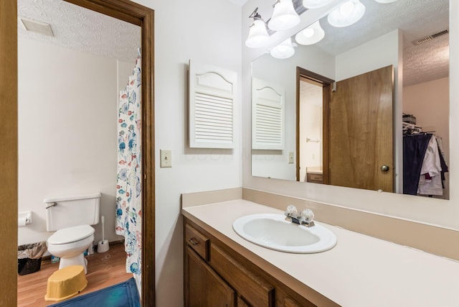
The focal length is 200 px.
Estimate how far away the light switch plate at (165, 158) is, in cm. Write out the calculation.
Opposite edges: (165, 149), (165, 167)
Physical span ≈ 11.8 cm
Apparent span = 167 − 149 = 18 px
Distance from the camera = focal length × physical span ÷ apparent span = 200 × 11.8 ÷ 18 = 131.1 cm
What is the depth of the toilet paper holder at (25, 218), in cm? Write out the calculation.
Opposite edges: (25, 211), (24, 226)
Physical span ≈ 15.5 cm
Apparent span = √((25 − 24)² + (226 − 211)²) = 15 px
Distance from the camera = focal length × physical span ÷ apparent span = 200 × 15.5 ÷ 15 = 206.7 cm
